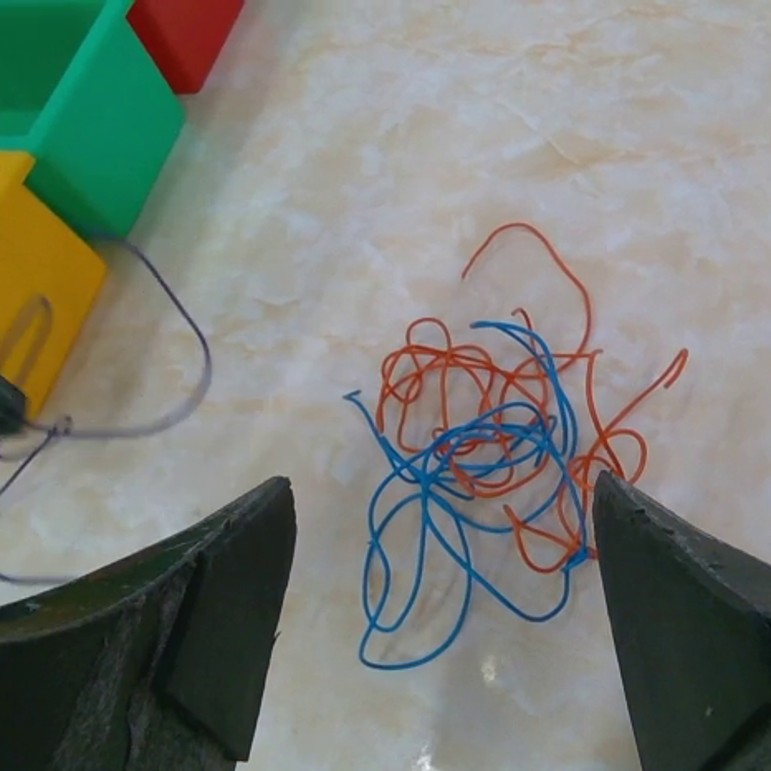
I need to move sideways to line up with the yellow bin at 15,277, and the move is twenty-one centimetres to the left.
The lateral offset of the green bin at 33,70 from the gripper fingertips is twenty-six centimetres to the left.
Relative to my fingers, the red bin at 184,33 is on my left.
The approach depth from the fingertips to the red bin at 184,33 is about thirty-five centimetres.
